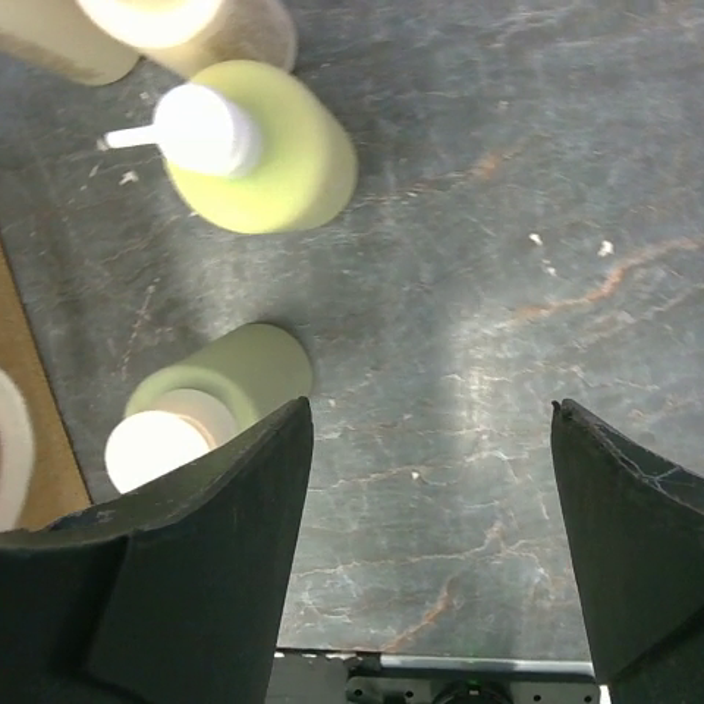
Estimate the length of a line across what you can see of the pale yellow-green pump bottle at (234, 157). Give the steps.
Actual span ≈ 7.4 cm
Edges: (195, 210), (295, 79)
Span in the image = √((295 − 195)² + (210 − 79)²) = 165 px
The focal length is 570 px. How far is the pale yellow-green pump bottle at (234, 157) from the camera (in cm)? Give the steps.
Distance = focal length × actual span ÷ span in the image = 570 × 7.4 ÷ 165 = 25.6 cm
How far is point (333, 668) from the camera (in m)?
0.448
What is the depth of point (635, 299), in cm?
38.7
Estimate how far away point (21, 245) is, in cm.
37.8
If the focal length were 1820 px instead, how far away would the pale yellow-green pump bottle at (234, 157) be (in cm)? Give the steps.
Distance = focal length × actual span ÷ span in the image = 1820 × 7.4 ÷ 165 = 81.6 cm
